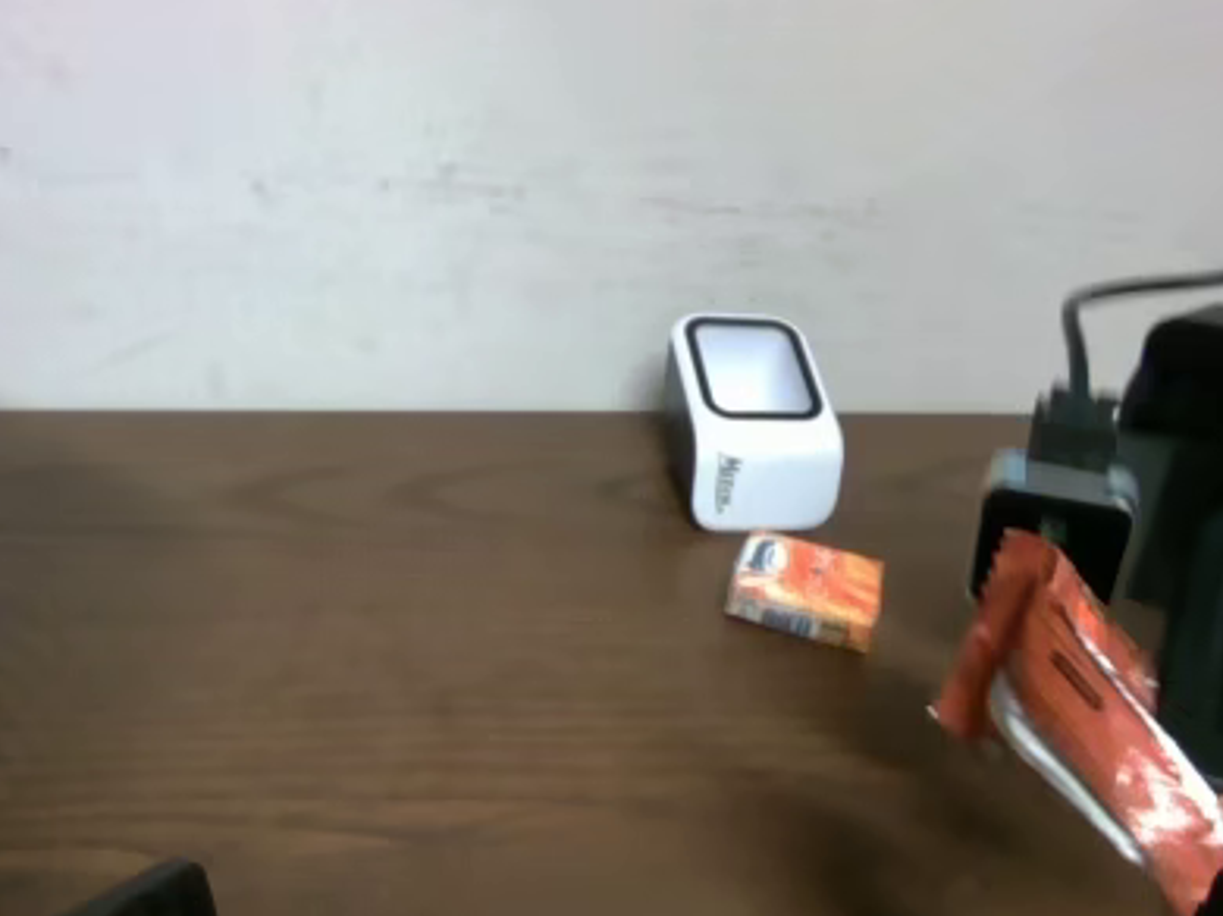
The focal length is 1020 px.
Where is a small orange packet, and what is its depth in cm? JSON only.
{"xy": [804, 591], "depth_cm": 51.5}
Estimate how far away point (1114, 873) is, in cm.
42.0
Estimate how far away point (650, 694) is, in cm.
46.6
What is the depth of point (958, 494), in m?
0.666
